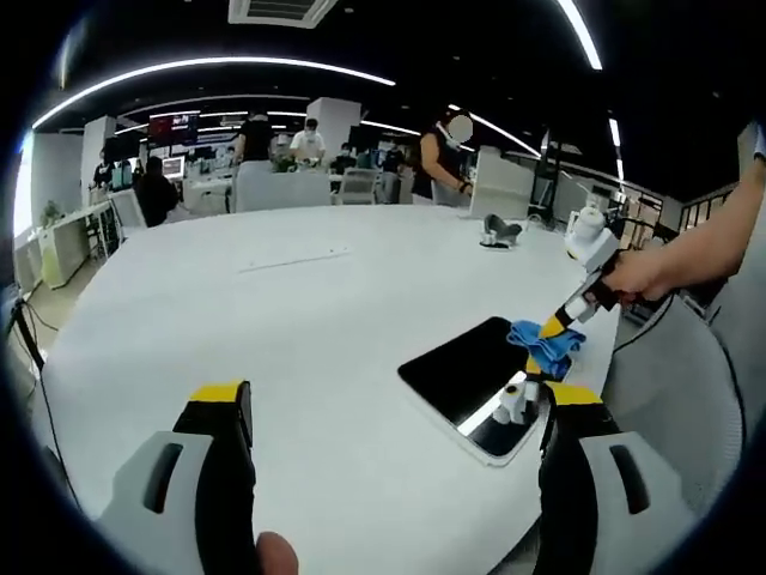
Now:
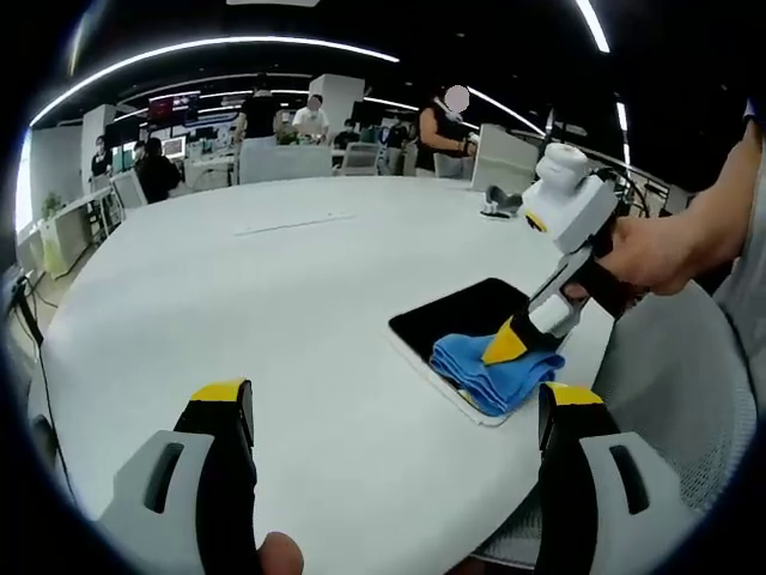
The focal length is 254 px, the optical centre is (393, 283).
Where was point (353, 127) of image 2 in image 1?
[350, 151]
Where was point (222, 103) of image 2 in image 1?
[221, 123]
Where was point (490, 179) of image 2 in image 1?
[488, 206]
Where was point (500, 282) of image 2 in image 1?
[503, 320]
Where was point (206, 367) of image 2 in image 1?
hidden
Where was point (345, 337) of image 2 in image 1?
[355, 385]
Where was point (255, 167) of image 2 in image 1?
[253, 192]
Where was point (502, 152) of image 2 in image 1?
[500, 180]
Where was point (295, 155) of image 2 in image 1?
[292, 181]
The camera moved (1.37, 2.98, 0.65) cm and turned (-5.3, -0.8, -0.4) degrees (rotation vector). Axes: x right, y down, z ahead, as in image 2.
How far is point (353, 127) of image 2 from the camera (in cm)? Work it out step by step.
Same point in image 1: (350, 151)
Lens distortion: too large to triangulate
Estimated depth ≈ 372.9 cm
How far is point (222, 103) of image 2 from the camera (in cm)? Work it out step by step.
Same point in image 1: (221, 123)
Lens distortion: too large to triangulate
Estimated depth ≈ 332.9 cm
